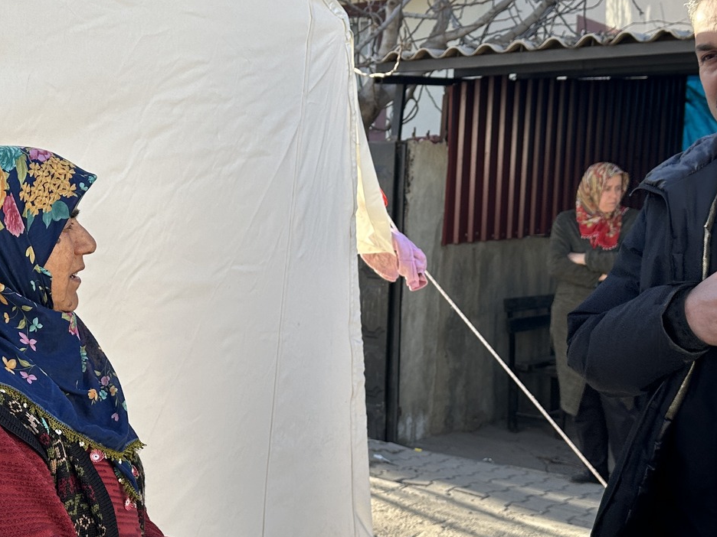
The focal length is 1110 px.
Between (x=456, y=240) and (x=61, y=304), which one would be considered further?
(x=456, y=240)

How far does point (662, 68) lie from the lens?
764 cm

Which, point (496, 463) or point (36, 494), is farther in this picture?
point (496, 463)

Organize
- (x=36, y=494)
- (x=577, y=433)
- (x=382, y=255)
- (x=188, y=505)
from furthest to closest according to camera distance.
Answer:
(x=577, y=433), (x=382, y=255), (x=188, y=505), (x=36, y=494)

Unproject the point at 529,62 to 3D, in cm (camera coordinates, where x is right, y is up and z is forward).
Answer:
(105, 128, 711)

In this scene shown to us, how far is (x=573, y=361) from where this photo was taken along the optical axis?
2.52m

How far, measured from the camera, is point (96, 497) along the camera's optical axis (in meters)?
1.80

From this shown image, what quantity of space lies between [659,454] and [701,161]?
2.01 feet

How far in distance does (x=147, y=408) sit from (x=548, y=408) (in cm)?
627

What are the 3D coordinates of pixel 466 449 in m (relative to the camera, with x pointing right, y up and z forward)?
(0.71, -1.22, 7.56)

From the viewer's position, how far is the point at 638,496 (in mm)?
2255

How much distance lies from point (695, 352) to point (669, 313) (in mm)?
87

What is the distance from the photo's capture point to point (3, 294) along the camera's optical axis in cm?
182

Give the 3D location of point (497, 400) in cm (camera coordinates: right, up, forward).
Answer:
(102, -99, 843)

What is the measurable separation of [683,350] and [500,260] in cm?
630

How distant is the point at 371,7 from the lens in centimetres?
978

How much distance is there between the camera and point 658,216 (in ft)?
8.01

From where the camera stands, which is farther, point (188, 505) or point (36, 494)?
point (188, 505)

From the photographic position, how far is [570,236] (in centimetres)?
703

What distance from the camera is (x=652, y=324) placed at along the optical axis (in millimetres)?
2207

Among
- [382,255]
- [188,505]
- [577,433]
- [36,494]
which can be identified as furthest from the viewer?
[577,433]

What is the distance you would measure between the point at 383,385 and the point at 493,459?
33.6 inches

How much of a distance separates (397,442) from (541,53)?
8.73 ft
